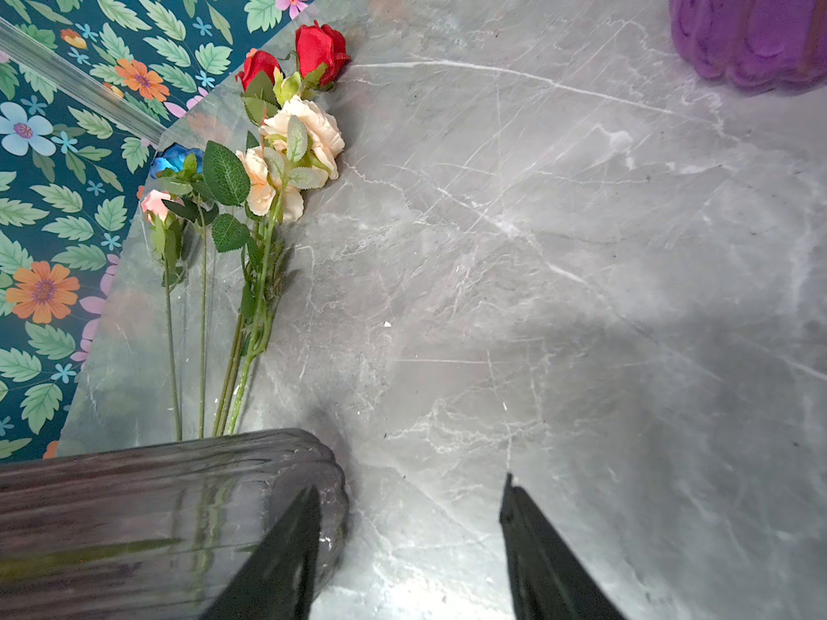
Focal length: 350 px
Is the purple vase at pixel (760, 42) positioned to the left or right of the gripper in this frame?
Answer: right
How far in the gripper's pointing direction does the purple vase at pixel (760, 42) lie beyond the fingertips (inches)? Digits only.
Answer: 4.8
